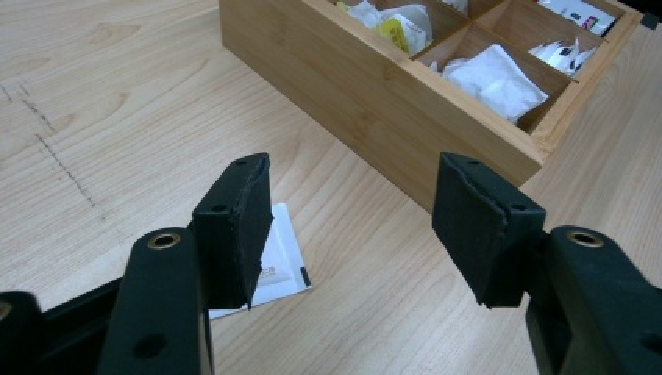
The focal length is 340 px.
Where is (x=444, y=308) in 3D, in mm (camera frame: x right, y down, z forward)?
(61, 65, 181)

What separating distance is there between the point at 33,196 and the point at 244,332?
0.131m

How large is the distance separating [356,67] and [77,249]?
0.557 ft

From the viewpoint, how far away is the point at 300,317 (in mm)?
166

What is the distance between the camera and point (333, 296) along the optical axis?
17.4cm

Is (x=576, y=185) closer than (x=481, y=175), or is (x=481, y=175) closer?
(x=481, y=175)

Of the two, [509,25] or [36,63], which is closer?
[36,63]

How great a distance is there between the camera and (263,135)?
0.734ft

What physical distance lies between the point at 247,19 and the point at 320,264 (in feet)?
0.558

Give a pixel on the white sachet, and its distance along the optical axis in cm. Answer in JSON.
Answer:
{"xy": [283, 250], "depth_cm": 18.2}

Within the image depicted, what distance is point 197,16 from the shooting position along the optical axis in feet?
0.924

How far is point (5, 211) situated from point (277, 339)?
14.9 centimetres

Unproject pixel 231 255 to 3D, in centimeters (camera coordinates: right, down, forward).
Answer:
(-2.3, 1.5, 7.7)

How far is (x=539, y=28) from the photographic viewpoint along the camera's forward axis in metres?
0.243

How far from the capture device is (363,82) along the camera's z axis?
7.47 inches

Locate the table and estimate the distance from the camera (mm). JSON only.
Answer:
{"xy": [117, 94], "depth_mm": 221}

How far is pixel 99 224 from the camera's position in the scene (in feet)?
0.566

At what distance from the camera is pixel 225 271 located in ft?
0.258

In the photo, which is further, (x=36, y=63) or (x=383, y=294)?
(x=36, y=63)
